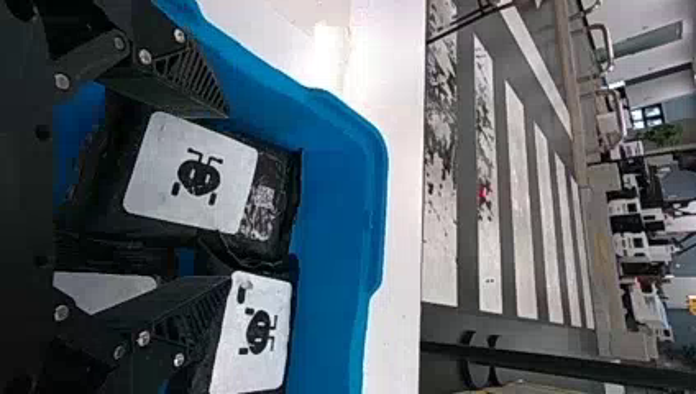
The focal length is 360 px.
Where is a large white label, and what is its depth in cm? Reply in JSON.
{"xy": [151, 189], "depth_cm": 18.7}
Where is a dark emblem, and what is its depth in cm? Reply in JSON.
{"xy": [199, 176], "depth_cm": 20.5}
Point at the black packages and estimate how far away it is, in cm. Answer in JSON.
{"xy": [283, 176], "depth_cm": 25.7}
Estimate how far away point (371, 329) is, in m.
0.347
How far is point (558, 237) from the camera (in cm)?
410.4
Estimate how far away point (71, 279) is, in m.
0.163
